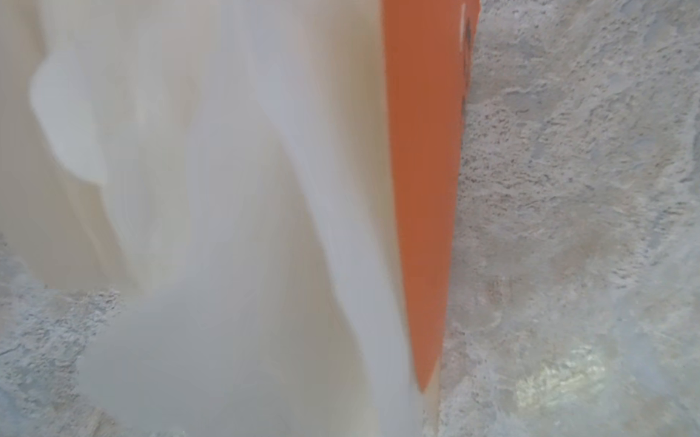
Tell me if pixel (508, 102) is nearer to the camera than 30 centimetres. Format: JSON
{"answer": true}
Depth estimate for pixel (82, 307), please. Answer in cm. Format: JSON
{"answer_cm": 18.9}
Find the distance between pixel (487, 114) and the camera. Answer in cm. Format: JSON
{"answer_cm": 16.4}
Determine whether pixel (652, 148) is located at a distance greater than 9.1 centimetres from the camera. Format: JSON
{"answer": true}
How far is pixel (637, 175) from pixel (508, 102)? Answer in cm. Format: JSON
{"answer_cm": 4.9}
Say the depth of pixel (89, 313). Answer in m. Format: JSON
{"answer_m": 0.189}
